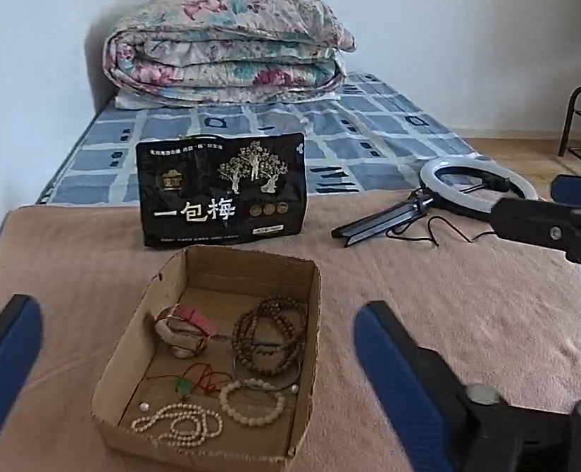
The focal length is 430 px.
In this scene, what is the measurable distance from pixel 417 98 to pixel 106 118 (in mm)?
1357

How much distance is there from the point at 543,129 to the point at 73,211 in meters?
2.33

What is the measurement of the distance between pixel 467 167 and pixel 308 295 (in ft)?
1.81

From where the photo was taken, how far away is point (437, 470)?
0.08m

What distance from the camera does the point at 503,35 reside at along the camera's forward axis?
1.75m

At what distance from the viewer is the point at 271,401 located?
39.6 centimetres

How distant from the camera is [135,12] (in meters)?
1.03

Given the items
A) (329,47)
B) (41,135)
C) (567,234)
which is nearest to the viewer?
(567,234)

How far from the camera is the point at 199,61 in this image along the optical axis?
1.14 m

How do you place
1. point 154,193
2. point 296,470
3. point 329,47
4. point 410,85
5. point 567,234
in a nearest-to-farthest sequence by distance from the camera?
point 567,234 < point 296,470 < point 154,193 < point 329,47 < point 410,85

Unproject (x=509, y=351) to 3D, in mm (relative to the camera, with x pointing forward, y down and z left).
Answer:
(462, 142, -268)

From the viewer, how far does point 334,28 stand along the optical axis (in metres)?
1.13

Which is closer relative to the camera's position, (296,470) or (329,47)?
(296,470)

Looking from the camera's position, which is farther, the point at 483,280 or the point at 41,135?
the point at 41,135

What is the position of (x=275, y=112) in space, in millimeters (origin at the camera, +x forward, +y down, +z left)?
(1171, -340, 35)

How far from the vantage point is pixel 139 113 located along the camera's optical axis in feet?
3.71

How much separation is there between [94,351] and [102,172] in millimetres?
503

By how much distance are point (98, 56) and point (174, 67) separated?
26.9 centimetres

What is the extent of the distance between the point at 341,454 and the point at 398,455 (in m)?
0.05

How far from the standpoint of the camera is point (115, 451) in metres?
0.33

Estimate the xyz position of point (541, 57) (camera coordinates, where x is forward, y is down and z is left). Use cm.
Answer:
(183.5, -83.5, -134.6)

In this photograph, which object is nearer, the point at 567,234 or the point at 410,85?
the point at 567,234

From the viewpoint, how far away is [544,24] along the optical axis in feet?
5.72
